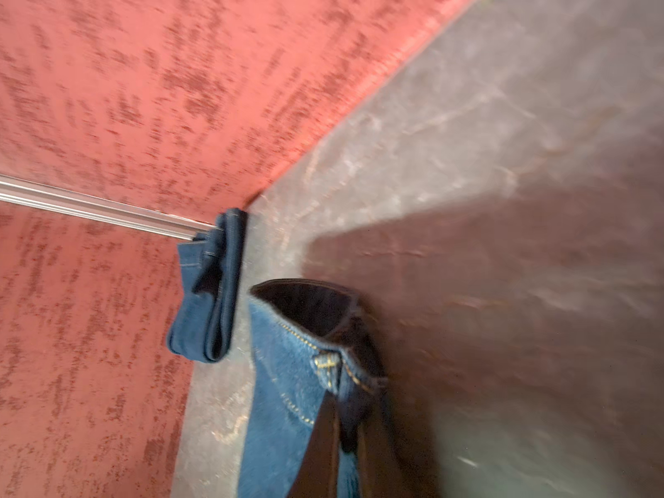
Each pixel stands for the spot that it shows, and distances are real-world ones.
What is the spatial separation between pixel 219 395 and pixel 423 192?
38.6 cm

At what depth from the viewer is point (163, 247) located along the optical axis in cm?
64.5

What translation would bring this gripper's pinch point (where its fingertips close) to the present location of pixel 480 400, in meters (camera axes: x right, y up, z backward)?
(0.057, -0.009, -0.017)

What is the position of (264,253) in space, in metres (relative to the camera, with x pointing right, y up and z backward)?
(-0.085, -0.005, -0.358)

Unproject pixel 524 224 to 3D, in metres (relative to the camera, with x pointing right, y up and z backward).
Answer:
(0.077, 0.009, -0.109)

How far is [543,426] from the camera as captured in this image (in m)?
0.094

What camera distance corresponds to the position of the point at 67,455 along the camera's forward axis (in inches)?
20.04

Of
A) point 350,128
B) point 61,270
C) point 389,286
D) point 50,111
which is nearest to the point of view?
point 389,286

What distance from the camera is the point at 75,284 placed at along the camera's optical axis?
0.552 meters

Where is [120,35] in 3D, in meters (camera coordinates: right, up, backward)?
(-0.162, 0.154, -0.217)

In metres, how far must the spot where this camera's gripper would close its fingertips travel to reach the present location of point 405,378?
0.062

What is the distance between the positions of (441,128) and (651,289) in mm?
111

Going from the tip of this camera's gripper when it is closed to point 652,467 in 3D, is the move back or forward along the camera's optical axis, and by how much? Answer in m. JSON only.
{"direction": "back", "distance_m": 0.023}

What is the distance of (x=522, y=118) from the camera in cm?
11.7

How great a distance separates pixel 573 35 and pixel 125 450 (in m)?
0.788

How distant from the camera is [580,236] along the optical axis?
0.307 ft

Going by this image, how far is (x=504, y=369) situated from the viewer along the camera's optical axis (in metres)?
0.106

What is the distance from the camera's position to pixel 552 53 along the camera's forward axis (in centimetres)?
11.1

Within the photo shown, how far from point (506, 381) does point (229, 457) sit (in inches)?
13.11

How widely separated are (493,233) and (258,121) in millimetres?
265

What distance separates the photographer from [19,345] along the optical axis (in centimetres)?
50.1

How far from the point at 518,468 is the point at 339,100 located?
0.270m

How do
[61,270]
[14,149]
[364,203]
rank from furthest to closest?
[61,270] → [14,149] → [364,203]

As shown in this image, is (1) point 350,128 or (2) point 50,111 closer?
(1) point 350,128

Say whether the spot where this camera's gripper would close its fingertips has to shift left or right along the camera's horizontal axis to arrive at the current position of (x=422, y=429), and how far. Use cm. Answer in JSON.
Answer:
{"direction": "right", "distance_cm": 4.0}

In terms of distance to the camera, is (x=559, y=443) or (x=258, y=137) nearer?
(x=559, y=443)

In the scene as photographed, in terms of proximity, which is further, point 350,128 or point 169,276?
point 169,276
